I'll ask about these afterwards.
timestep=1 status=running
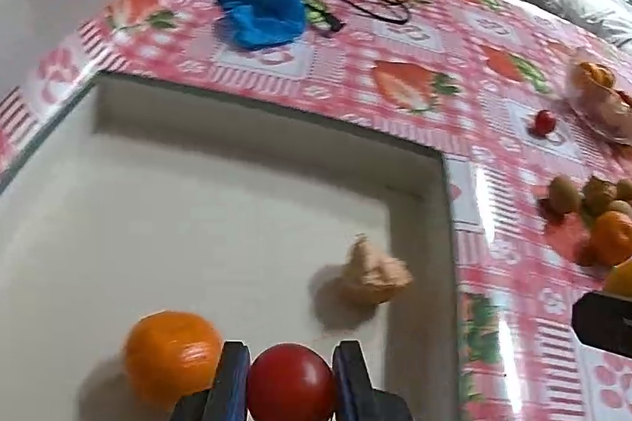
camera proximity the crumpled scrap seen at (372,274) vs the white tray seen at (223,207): The crumpled scrap.
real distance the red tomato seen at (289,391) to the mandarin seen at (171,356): 5.6 cm.
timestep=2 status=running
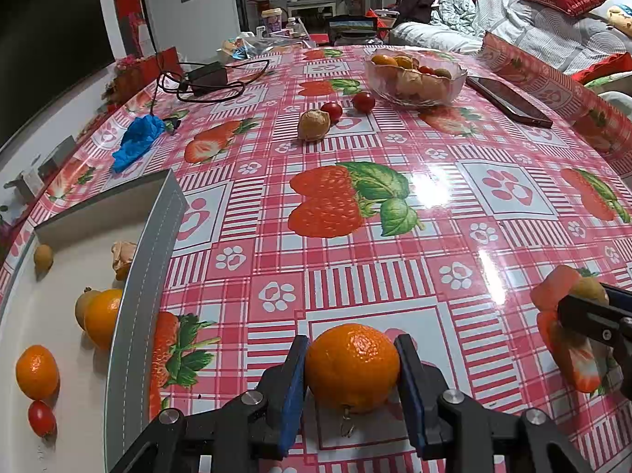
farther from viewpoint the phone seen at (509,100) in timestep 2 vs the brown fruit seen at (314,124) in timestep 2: The phone.
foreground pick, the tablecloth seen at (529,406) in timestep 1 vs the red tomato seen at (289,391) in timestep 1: The red tomato.
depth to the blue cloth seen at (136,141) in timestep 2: 26.1 cm.
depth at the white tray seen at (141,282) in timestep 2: 12.0 cm.
